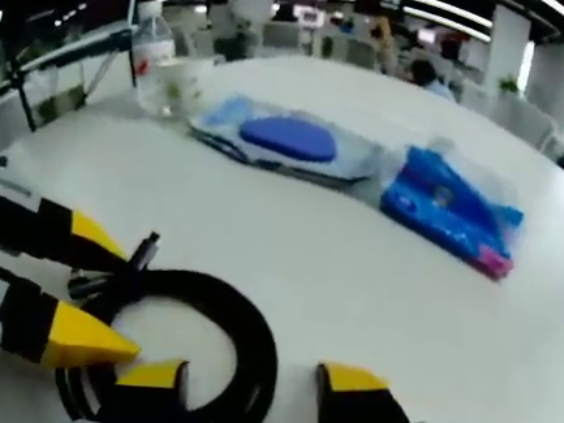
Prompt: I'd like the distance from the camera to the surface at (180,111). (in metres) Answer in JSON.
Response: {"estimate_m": 0.331}

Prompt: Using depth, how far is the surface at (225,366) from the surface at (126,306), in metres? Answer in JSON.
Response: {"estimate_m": 0.067}

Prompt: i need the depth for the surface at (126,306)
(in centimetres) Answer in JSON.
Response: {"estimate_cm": 13.1}

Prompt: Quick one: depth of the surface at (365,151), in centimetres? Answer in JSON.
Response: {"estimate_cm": 28.1}

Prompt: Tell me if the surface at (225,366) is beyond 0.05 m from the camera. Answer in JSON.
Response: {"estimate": true}

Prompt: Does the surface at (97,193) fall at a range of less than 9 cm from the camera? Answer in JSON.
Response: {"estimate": false}

